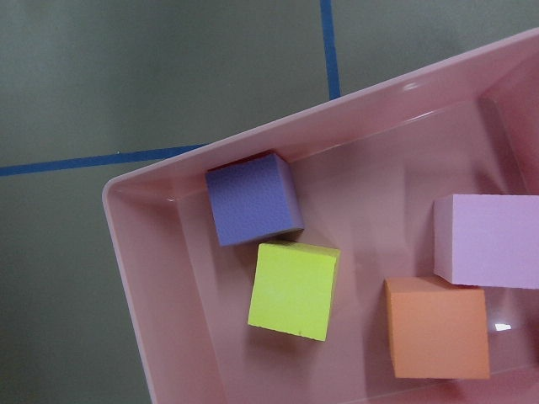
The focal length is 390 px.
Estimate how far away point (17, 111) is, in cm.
43.3
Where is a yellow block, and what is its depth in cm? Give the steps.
Position in the image: (295, 279)
Edges: (254, 283), (332, 295)
Apparent span = √((332 - 254)² + (295 - 283)²) = 79 px
Actual span ≈ 5.8 cm
Depth = focal length · actual span / apparent span = 390 · 5.8 / 79 = 28.6 cm
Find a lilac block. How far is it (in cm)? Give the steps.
Position in the image: (485, 233)
Edges: (486, 195), (486, 285)
Apparent span = 285 - 195 = 90 px
Actual span ≈ 6.2 cm
Depth = focal length · actual span / apparent span = 390 · 6.2 / 90 = 26.9 cm
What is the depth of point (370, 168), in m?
0.346
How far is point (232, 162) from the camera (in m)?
0.320
